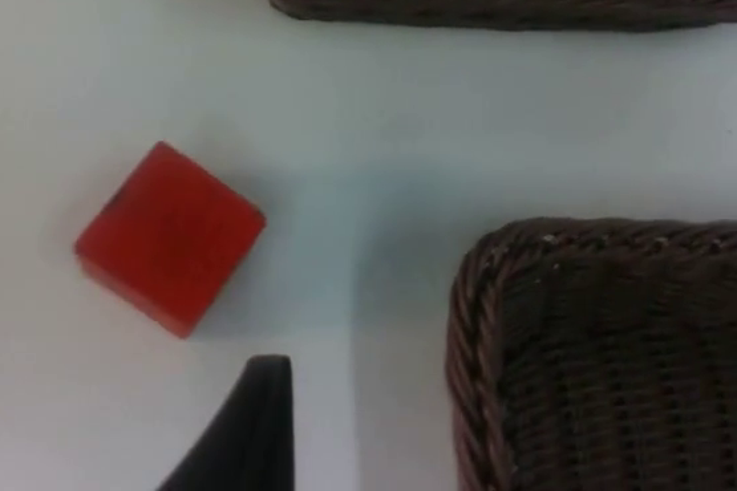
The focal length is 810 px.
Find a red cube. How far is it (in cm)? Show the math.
Position in the image: (169, 239)
Edge pixels: (113, 197), (227, 279)
Size in pixels = √((227 − 113)² + (279 − 197)²) = 140 px
True size ≈ 4.9 cm
Depth = focal length × true size ÷ size in pixels = 810 × 4.9 ÷ 140 = 28.4 cm
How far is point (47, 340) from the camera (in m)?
0.309
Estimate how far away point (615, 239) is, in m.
0.300
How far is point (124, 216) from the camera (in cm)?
28.1
